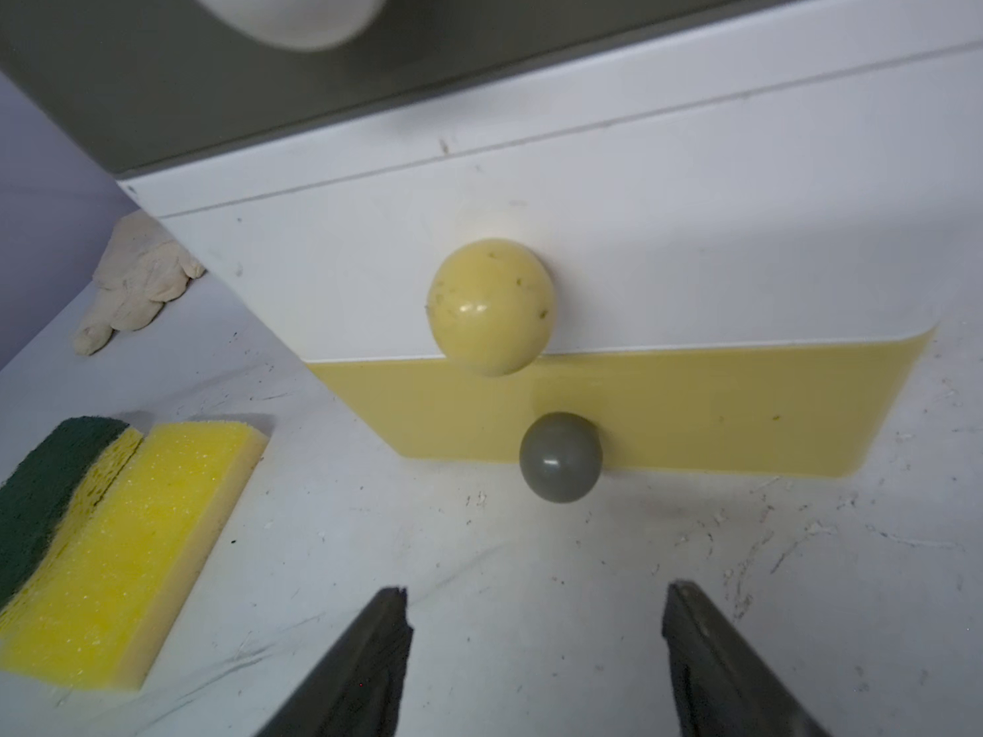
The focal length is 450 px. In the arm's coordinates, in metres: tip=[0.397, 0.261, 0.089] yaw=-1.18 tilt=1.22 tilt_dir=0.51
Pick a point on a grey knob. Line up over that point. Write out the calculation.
Grey knob: at (560, 455)
Spot straight below the gripper: (600, 672)
Error right in the image ≈ 0.001 m
Error up in the image ≈ 0.047 m
Image right, in the arm's axes = (cos(yaw), sin(yaw)) = (cos(-1.18), sin(-1.18)) = (0.381, -0.925)
Image up, in the arm's axes = (-sin(yaw), cos(yaw)) = (0.925, 0.381)
Move = error right × image right + error up × image up = 0.001 × (0.381, -0.925) + 0.047 × (0.925, 0.381) = (0.044, 0.017) m
Target = tip + move = (0.397, 0.261) + (0.044, 0.017) = (0.441, 0.278) m
Distance to move = √(0.044² + 0.017²) = 0.047 m
Already lined up (within 0.02 m)? 0.047 ≥ 0.02, so no
